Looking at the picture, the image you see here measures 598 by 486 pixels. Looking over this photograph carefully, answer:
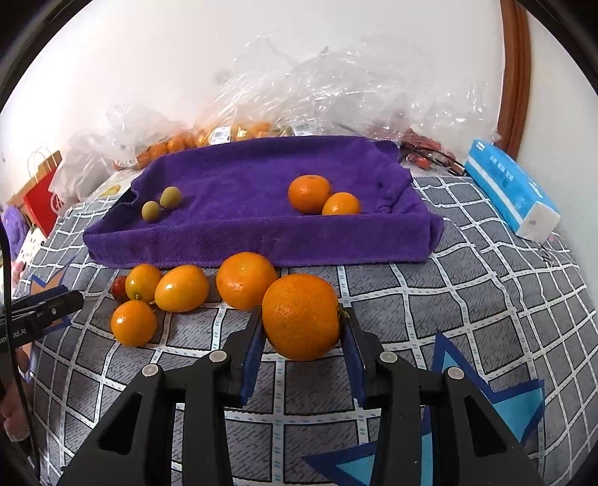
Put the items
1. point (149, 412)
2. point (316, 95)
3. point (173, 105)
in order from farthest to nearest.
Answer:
point (173, 105) → point (316, 95) → point (149, 412)

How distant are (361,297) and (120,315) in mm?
166

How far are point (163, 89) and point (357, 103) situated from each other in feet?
1.513

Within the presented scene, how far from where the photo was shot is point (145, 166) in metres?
0.378

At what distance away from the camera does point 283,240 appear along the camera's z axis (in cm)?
16.2

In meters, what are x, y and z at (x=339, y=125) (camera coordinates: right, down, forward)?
(0.058, -0.208, 0.325)

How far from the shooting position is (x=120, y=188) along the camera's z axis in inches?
12.39

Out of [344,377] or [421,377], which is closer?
[421,377]

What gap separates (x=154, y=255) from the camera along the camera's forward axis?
164 millimetres

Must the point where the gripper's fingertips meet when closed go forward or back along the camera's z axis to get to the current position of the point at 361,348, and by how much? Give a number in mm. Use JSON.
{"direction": "back", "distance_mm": 46}

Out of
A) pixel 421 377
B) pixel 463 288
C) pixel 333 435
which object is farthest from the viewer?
pixel 463 288

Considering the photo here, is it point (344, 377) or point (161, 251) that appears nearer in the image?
point (344, 377)

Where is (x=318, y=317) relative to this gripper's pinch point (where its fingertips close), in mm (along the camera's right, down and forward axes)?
(5, -10, -35)

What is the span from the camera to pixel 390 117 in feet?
0.954

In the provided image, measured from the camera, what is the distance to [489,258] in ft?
0.529

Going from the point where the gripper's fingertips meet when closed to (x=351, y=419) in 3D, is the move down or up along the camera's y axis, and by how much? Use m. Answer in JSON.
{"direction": "down", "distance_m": 0.047}

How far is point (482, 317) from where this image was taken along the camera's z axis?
0.123 m

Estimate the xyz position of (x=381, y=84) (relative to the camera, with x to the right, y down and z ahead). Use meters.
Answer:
(0.111, -0.241, 0.246)

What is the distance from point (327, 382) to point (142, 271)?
147 millimetres

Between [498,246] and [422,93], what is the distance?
39.1 cm

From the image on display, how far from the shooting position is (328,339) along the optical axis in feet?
0.310

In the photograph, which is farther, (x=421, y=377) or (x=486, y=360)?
(x=486, y=360)

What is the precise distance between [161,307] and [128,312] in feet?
0.085

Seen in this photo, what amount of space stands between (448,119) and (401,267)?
0.363 m

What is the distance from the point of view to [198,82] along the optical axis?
1.210 feet

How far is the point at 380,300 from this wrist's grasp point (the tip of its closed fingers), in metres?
0.054

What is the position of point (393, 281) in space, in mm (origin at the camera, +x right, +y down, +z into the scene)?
(65, 19, 156)
